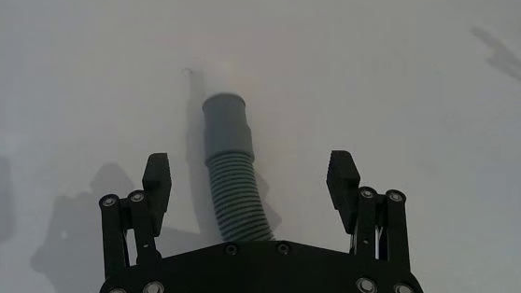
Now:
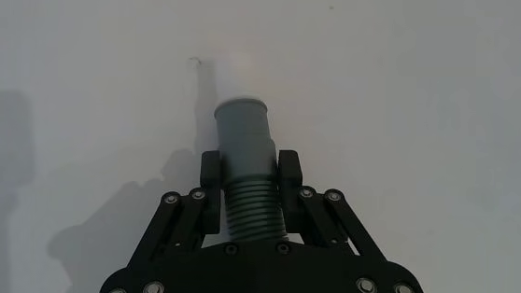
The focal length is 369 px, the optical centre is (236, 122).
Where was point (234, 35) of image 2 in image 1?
[217, 49]
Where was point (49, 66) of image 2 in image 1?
[66, 77]
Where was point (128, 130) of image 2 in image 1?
[131, 125]
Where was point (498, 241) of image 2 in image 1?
[445, 206]
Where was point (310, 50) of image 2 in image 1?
[280, 59]
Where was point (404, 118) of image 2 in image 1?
[362, 111]
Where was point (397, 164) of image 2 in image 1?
[357, 147]
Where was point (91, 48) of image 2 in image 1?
[99, 62]
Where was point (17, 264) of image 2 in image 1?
[43, 233]
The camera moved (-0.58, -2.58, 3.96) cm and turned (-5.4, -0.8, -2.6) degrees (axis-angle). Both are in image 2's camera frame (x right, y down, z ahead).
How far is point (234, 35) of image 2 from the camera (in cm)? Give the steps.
Match in image 1: (217, 49)
Lens distortion: small
Corrected for the turn = (217, 49) rotated by (5.4, 0.8, 2.6) degrees = (226, 11)
Shift in y = 11 - 35 = -24 px
Pixels from centre = 11 - 122 = -111 px
Depth = (focal length * move down - pixels from centre * move ahead) / shift = (369 * (-2.58) - (-111) * 3.96) / (-24) = (-952.02 - (-439.56)) / (-24) = -512.46 / (-24) = 21.4 cm
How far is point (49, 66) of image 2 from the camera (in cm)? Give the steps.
Match in image 1: (66, 77)
Lens distortion: small
Corrected for the turn = (66, 77) rotated by (5.4, 0.8, 2.6) degrees = (72, 34)
Shift in y = 34 - 66 = -32 px
Pixels from centre = 34 - 122 = -88 px
Depth = (focal length * move down - pixels from centre * move ahead) / shift = (369 * (-2.58) - (-88) * 3.96) / (-32) = (-952.02 - (-348.48)) / (-32) = -603.54 / (-32) = 18.9 cm
